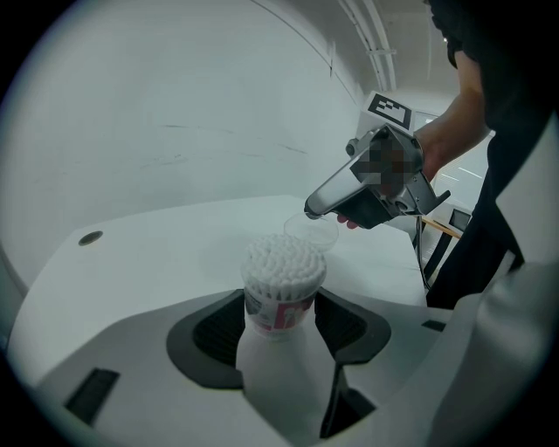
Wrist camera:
1. depth of pixel (341,238)
Give it in centimeters. Answer in JSON.
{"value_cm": 31.5}
2. What depth does the camera see pixel (176,178) at (centimeters)? Answer in JSON.
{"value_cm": 48.2}
3. How far are pixel (316,169) and pixel (296,202) from each other (centimeters)? Answer in JSON.
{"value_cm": 79.1}
4. Which one is closer up, pixel (316,169) or pixel (258,160)? Answer in JSON.
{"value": "pixel (258,160)"}
5. Where along the depth axis is pixel (296,202), counting from the camera (centimeters)? Answer in JSON.
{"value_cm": 60.1}
6. What distance is pixel (210,257) from the camera at (centimeters)? Answer in JSON.
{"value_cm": 19.3}
